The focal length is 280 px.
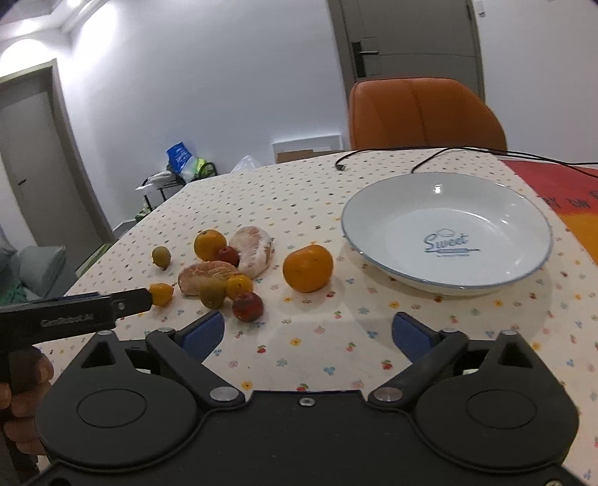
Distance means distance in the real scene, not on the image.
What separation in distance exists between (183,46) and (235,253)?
1.950 metres

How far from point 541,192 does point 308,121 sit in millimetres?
1547

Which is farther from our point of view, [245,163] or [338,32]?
[245,163]

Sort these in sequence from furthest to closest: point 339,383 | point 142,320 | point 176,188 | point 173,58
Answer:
point 176,188
point 173,58
point 142,320
point 339,383

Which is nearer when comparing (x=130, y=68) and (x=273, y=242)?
(x=273, y=242)

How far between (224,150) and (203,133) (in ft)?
0.688

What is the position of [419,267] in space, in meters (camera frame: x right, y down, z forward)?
(0.099, 0.018, 0.231)

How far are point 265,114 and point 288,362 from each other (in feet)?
5.785

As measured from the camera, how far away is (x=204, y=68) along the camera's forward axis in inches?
59.39

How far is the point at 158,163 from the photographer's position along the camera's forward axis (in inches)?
77.74

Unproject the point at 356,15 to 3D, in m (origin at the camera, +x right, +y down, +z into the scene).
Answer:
(0.288, -1.344, 1.189)

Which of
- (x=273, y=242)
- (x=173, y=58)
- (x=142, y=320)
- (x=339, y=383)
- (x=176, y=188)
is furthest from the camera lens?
(x=176, y=188)

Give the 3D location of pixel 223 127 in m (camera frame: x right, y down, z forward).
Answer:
(-0.576, -0.825, 1.739)

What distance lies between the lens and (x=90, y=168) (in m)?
2.004

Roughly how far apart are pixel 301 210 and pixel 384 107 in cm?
41.9

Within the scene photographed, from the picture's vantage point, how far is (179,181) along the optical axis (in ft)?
6.165

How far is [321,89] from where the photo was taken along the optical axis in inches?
59.33

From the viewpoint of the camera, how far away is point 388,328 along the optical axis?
19.0 cm

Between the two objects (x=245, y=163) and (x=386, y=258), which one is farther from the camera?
(x=245, y=163)

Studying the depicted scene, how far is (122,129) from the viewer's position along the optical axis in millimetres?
1834

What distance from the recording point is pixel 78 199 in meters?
2.016

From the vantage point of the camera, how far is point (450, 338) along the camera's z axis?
81 mm

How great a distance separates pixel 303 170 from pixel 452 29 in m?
1.543
